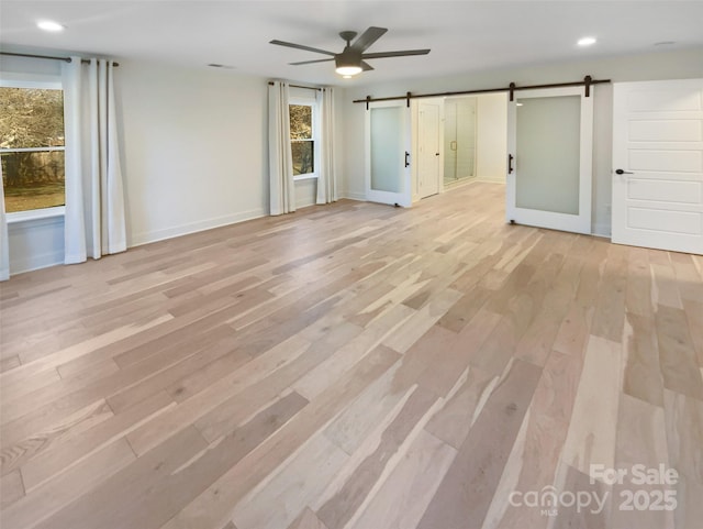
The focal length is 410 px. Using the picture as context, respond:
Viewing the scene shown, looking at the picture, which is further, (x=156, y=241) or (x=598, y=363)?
(x=156, y=241)

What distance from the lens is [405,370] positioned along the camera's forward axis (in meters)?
2.56

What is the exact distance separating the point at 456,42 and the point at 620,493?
424cm

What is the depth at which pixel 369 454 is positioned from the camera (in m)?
1.88

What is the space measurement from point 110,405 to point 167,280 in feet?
7.03

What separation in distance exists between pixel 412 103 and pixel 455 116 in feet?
15.7

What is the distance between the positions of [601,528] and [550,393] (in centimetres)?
86

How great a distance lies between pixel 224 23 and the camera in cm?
355

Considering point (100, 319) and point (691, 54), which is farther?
point (691, 54)

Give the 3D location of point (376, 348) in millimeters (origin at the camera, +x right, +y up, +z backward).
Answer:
(173, -583, -2834)

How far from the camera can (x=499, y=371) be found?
8.29ft

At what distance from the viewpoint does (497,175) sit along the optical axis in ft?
37.7

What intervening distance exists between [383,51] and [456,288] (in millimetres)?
2889

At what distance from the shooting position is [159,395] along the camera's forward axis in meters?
2.36

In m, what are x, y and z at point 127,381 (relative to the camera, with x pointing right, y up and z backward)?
(-1.38, -0.72, -2.51)

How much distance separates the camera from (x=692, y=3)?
10.2 ft

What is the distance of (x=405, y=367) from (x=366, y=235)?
3473 millimetres

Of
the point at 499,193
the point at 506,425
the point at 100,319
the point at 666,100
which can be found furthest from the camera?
the point at 499,193

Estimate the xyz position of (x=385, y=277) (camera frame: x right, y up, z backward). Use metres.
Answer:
(0.35, -0.14, -4.22)

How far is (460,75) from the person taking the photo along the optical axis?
6.63 meters

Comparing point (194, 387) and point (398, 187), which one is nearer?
point (194, 387)

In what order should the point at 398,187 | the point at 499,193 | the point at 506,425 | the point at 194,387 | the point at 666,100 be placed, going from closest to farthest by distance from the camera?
1. the point at 506,425
2. the point at 194,387
3. the point at 666,100
4. the point at 398,187
5. the point at 499,193

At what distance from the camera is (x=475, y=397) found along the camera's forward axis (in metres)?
2.28
